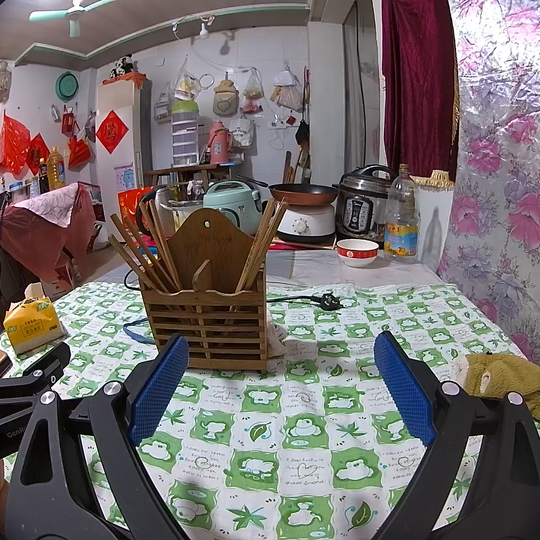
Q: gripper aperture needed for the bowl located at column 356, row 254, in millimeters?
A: around 109 millimeters
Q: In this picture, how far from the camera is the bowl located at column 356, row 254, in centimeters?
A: around 65.8 centimeters
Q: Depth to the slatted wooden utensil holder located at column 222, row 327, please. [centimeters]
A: around 28.0 centimeters
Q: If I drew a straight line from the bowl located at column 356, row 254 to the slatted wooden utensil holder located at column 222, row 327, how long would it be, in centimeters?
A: around 47.3 centimeters
